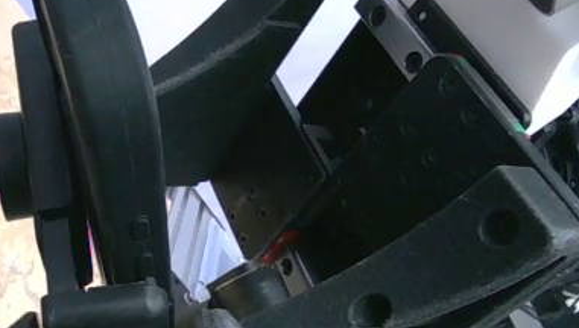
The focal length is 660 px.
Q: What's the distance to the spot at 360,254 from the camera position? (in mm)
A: 200
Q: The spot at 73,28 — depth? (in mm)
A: 90
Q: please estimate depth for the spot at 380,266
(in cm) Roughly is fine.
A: 15
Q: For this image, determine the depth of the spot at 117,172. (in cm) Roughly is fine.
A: 10
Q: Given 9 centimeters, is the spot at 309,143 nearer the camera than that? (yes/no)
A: No.
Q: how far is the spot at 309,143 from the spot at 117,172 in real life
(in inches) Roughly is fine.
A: 5
